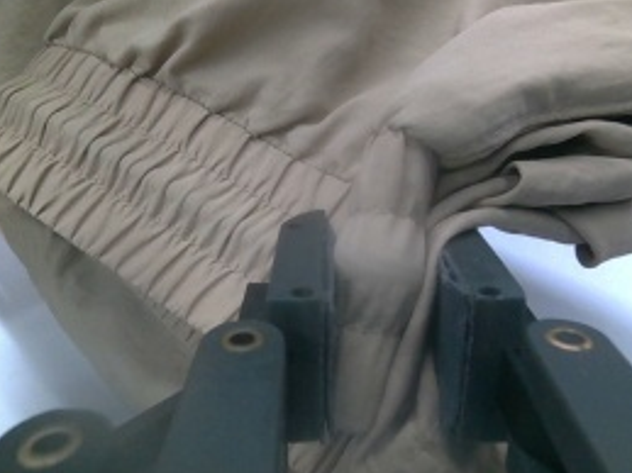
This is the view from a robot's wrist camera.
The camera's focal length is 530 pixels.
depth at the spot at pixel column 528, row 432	7.1 cm
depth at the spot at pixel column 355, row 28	16.1 cm
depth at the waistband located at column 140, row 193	16.5 cm
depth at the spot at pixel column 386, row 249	8.8 cm
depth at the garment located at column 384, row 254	8.8 cm
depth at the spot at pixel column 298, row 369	8.0 cm
